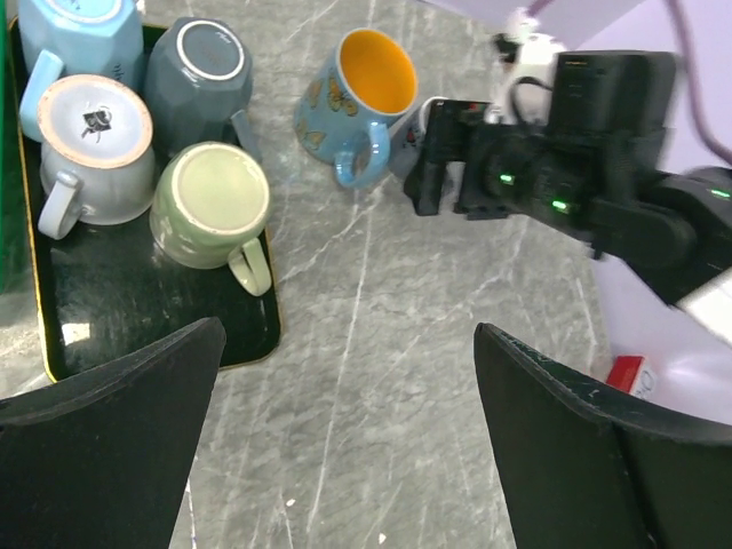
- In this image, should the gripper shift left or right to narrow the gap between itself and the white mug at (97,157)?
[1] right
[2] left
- [2]
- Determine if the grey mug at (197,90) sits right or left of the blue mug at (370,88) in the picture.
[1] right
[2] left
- [2]
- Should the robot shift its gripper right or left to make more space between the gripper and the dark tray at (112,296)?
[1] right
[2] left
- [1]
